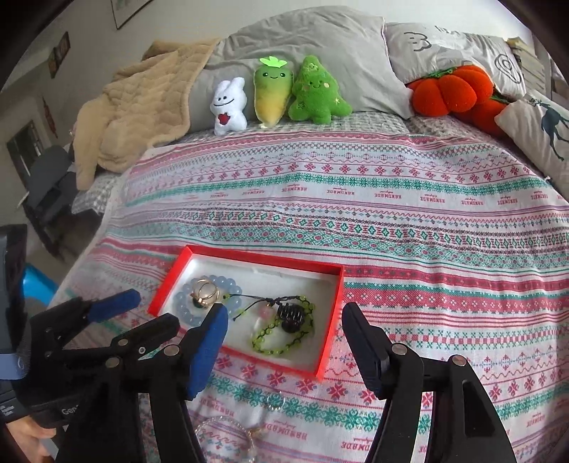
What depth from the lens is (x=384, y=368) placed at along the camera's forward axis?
67mm

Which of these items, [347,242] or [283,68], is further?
[283,68]

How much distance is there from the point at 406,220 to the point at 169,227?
1.169 feet

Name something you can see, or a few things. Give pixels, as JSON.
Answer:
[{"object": "floor", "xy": [46, 258]}]

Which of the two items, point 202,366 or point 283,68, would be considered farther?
point 283,68

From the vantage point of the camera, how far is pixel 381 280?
0.209m

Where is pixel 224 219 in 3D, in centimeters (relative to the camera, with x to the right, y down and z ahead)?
(-8.7, -4.6, 30.7)

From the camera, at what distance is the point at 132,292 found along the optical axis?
169mm

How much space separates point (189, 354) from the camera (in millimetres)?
72

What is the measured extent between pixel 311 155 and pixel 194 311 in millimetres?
298

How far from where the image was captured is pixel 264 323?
7.13 inches

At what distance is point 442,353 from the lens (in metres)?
0.147

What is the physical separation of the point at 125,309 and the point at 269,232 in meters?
0.187

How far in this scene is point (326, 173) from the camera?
1.077ft

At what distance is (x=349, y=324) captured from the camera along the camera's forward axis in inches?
3.97

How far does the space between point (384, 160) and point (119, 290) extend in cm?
46.3

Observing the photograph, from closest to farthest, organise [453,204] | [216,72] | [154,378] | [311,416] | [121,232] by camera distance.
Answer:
[154,378], [311,416], [453,204], [121,232], [216,72]

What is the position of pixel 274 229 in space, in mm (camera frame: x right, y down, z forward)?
(-13, -26, 271)
